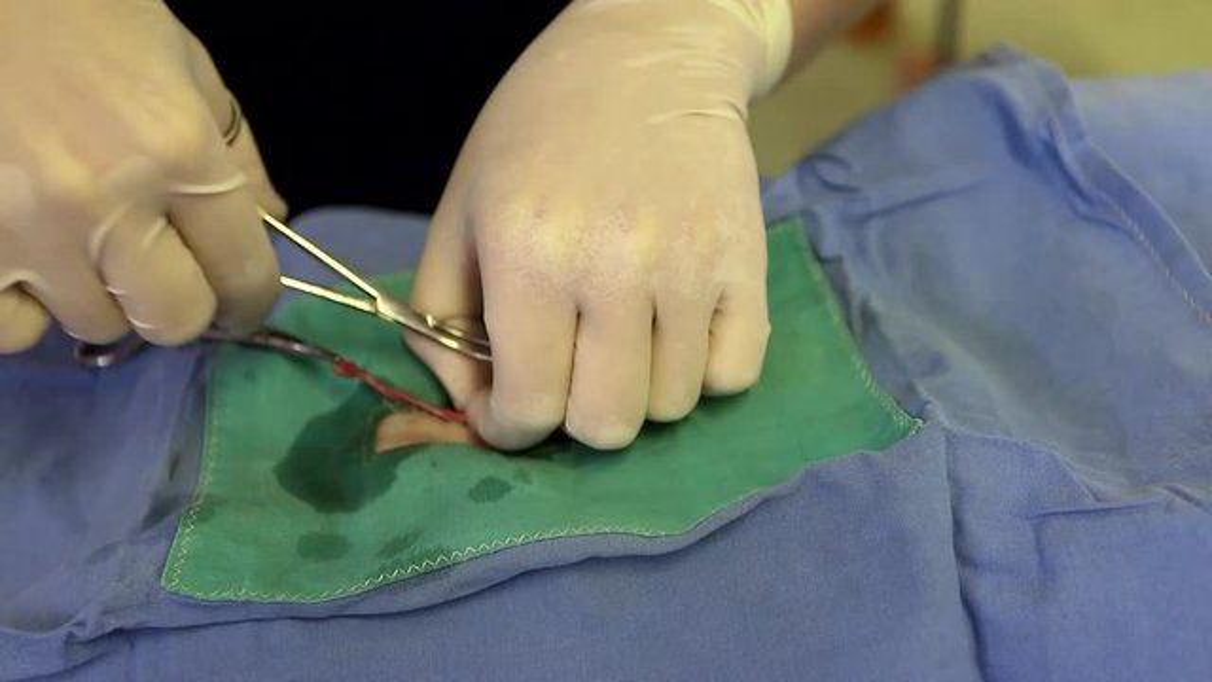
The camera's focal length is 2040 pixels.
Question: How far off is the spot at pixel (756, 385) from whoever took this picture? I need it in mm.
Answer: 585 mm

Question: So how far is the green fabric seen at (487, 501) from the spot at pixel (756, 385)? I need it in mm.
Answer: 92 mm

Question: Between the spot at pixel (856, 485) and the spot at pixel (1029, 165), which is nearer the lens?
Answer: The spot at pixel (856, 485)

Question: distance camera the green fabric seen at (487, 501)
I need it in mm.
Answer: 540 mm

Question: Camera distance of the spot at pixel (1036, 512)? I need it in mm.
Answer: 527 mm

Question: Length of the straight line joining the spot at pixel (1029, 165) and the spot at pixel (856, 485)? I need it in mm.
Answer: 158 mm

